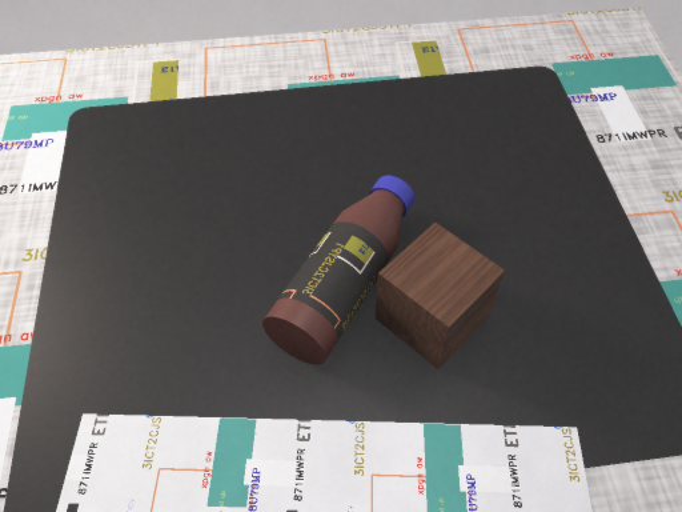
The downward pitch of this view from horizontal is 54 deg.
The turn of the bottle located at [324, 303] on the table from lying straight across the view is 61 deg.
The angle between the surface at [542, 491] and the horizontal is 0 deg.
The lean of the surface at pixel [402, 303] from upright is 0 deg.
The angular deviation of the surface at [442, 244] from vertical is 90 deg.
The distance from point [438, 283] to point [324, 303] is 7 cm.
